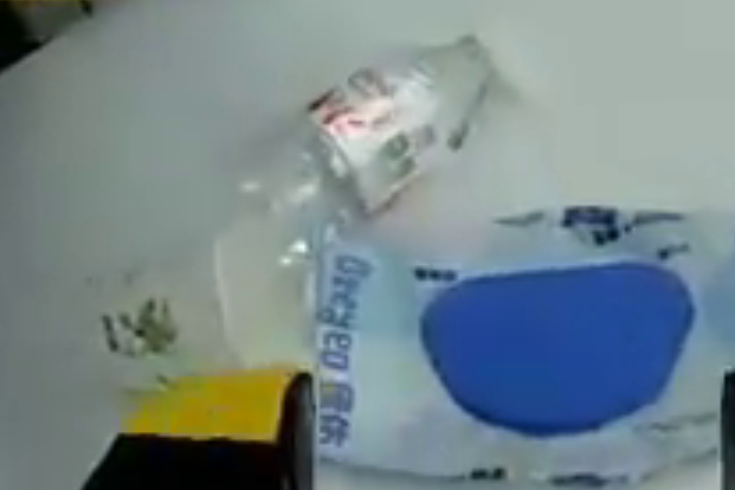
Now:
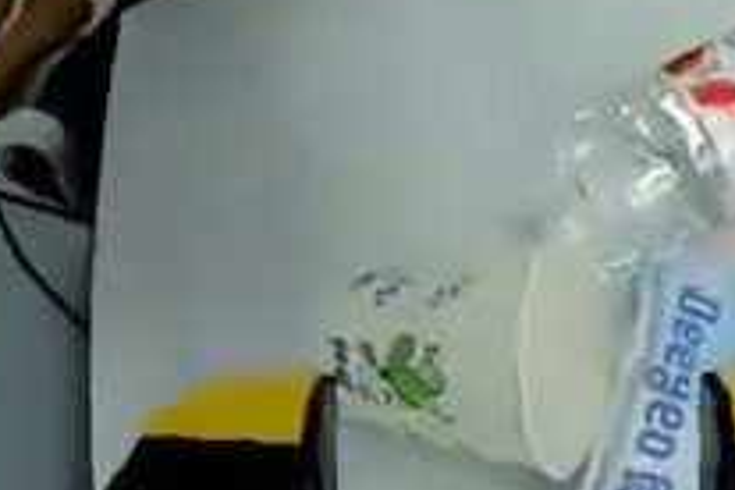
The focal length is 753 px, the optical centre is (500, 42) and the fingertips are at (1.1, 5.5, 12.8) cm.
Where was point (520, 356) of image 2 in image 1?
[223, 315]
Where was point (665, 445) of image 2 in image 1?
[342, 360]
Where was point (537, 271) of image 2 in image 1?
[230, 259]
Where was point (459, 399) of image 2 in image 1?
[185, 343]
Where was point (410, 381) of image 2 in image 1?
[155, 334]
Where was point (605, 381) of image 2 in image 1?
[293, 325]
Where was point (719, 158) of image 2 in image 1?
[350, 164]
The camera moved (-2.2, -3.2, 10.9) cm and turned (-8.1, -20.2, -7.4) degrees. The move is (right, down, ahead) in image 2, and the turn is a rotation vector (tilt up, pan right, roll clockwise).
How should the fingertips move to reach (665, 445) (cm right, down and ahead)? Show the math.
Same point in image 1: (342, 360)
Lens distortion: too large to triangulate
Depth ~ 19.0 cm
Right of the camera ~ 4.8 cm
Down from the camera ~ 11.6 cm
From the fingertips = (right, down, depth) - fingertips = (4.8, 11.6, 19.0) - (1.1, 5.5, 12.8) = (3.7, 6.1, 6.2) cm
If I closed now, would that point be between the fingertips? no
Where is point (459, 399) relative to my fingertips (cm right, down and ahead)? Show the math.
Same point in image 1: (185, 343)
Lens distortion: noticeable, but triangulation still works here
Corrected for the turn = (185, 343) rotated by (8.1, 20.2, 7.4) degrees = (448, 185)
Disparity in y = 185 - 399 = -214 px
Pixels from centre = 185 - 42 = 143 px
Depth = (focal length * move down - pixels from centre * move ahead) / disparity = (753 * (-3.2) - 143 * 10.9) / (-214) = (-2409.6 - 1558.7) / (-214) = -3968.3 / (-214) = 18.5 cm
Right of the camera ~ -1.1 cm
Down from the camera ~ 9.5 cm
From the fingertips = (right, down, depth) - fingertips = (-1.1, 9.5, 18.5) - (1.1, 5.5, 12.8) = (-2.2, 4.0, 5.7) cm
If I closed now, would that point be between the fingertips? no
